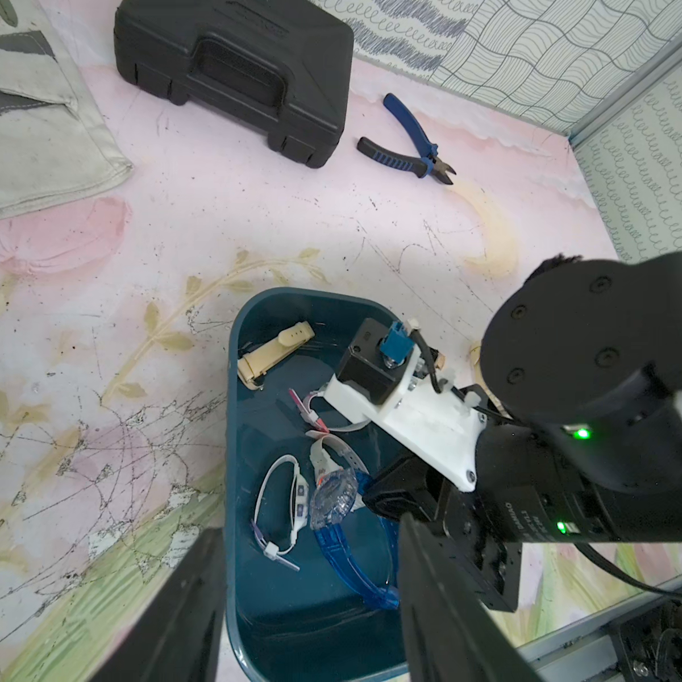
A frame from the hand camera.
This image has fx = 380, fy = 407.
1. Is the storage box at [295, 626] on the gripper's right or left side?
left
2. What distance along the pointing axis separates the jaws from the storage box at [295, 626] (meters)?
0.09
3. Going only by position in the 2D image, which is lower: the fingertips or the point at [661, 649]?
the point at [661, 649]
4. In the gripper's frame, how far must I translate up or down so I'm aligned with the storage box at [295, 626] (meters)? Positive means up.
-0.21
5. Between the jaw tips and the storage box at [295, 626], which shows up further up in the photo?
the jaw tips
